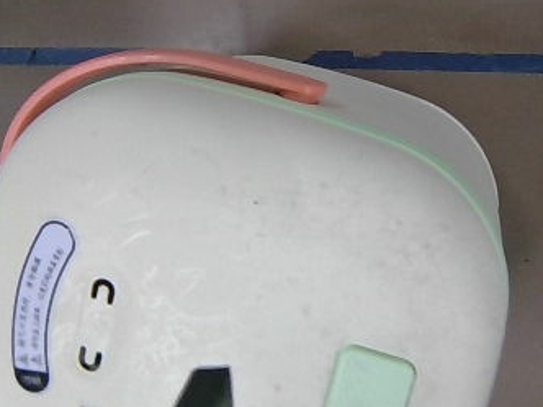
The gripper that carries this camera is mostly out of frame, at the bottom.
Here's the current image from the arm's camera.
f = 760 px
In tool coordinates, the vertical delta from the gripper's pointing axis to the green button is 0.041 metres down.
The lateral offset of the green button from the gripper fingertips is 0.017 metres left.
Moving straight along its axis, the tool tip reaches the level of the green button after 0.081 metres.
